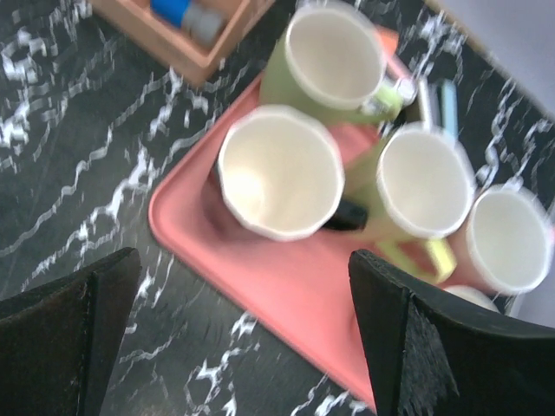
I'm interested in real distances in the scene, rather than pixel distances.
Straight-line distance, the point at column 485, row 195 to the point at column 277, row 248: 172 millimetres.
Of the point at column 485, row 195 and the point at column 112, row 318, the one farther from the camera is the point at column 485, row 195.
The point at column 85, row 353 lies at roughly 100 millimetres from the camera.
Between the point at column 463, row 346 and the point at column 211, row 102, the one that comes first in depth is the point at column 463, row 346.
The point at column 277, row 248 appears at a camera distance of 343 millimetres.
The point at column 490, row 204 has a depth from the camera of 305 millimetres.
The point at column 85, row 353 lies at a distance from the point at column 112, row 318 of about 19 millimetres.
